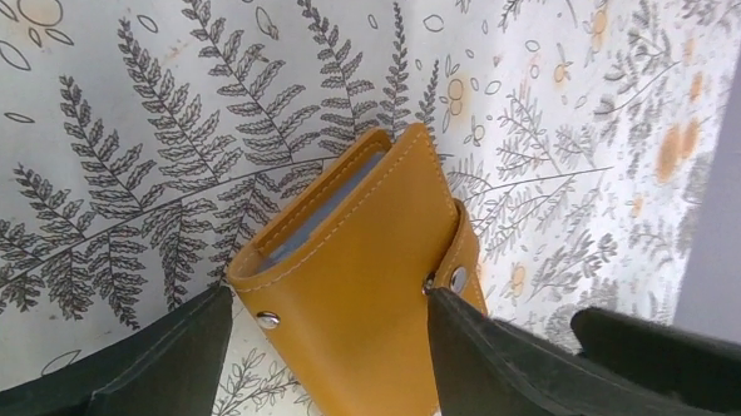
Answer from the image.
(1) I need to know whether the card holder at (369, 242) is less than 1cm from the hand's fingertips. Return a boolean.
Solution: False
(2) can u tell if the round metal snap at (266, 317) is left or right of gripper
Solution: Looks like left.
